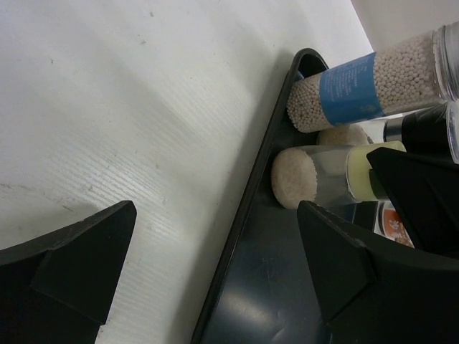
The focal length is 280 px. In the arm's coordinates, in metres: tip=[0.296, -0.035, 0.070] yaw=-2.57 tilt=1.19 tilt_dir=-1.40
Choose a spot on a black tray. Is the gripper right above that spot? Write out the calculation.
Black tray: at (260, 300)
Spot straight below the gripper: (158, 209)
Gap right in the image: about 0.107 m
Gap up in the image: about -0.082 m
Image right, in the arm's axes = (cos(yaw), sin(yaw)) = (cos(-2.57), sin(-2.57)) = (-0.841, -0.541)
Image up, in the arm's axes = (-sin(yaw), cos(yaw)) = (0.541, -0.841)
Move = gap right * image right + gap up * image up = 0.107 * (-0.841, -0.541) + (-0.082) * (0.541, -0.841) = (-0.134, 0.011) m
Target = tip + move = (0.296, -0.035) + (-0.134, 0.011) = (0.162, -0.024) m
Distance to move = sqrt((-0.134)^2 + 0.011^2) = 0.134 m
Lined up (within 0.02 m)? 0.134 >= 0.02, so no
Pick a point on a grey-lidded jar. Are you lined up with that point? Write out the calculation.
Grey-lidded jar: at (412, 75)
Spot straight below the gripper: (158, 209)
Gap right in the image: about 0.145 m
Gap up in the image: about 0.101 m
Image right, in the arm's axes = (cos(yaw), sin(yaw)) = (cos(-2.57), sin(-2.57)) = (-0.841, -0.541)
Image up, in the arm's axes = (-sin(yaw), cos(yaw)) = (0.541, -0.841)
Move = gap right * image right + gap up * image up = 0.145 * (-0.841, -0.541) + 0.101 * (0.541, -0.841) = (-0.067, -0.163) m
Target = tip + move = (0.296, -0.035) + (-0.067, -0.163) = (0.229, -0.198) m
Distance to move = sqrt((-0.067)^2 + (-0.163)^2) = 0.176 m
Lined up (within 0.02 m)? 0.176 >= 0.02, so no
